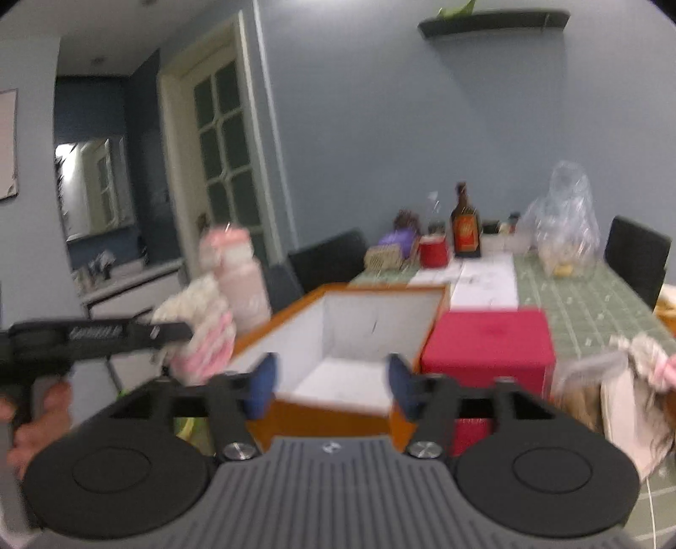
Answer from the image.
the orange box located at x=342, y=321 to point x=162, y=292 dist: 1.596 m.
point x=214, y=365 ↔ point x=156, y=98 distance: 2.158 m.
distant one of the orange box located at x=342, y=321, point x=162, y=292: Point x=162, y=292.
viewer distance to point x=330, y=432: 0.208 m.
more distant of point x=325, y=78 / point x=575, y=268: Point x=325, y=78.
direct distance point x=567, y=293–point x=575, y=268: 0.133 m.
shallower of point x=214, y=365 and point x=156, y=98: Point x=214, y=365.
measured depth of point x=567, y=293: 0.550 m.
